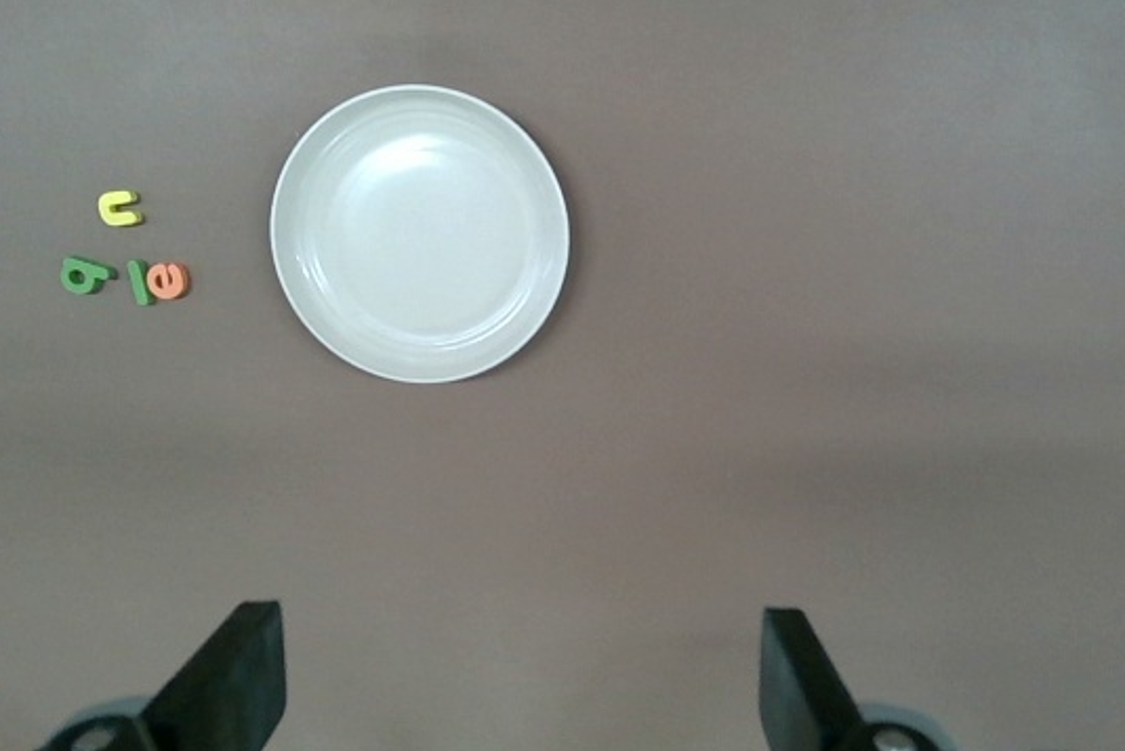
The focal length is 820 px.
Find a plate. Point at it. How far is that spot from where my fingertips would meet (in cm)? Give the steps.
Where the fingertips would meet: at (530, 625), depth ≈ 16.4 cm
Plate: at (417, 215), depth ≈ 55.9 cm
Ahead = object depth − fingertip depth = 55.9 − 16.4 = 39.5 cm
Right of the fingertips ≈ -10.3 cm
Down from the fingertips ≈ -13.8 cm
Straight-line distance = √(ahead² + right² + down²) = √(39.5² + (-10.3)² + (-13.8)²) = 43.1 cm
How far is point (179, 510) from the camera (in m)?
0.609
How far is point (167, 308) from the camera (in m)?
0.579
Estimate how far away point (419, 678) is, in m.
0.632
